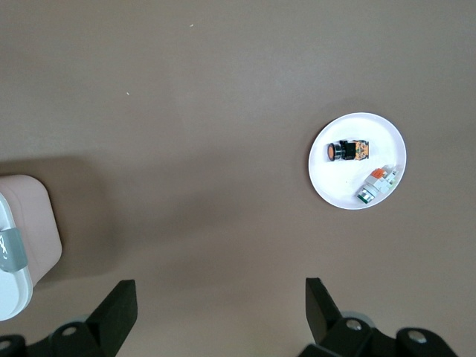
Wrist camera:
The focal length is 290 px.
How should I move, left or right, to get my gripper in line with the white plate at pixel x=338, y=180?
Confirmed: right.
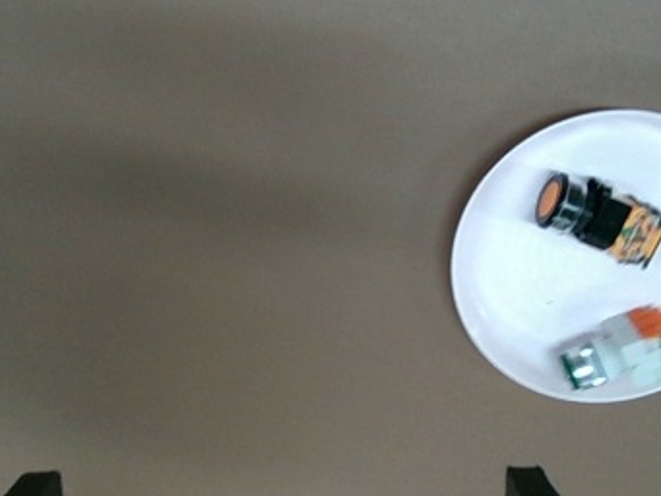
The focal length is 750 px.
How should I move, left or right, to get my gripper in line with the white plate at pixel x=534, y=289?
Confirmed: right.
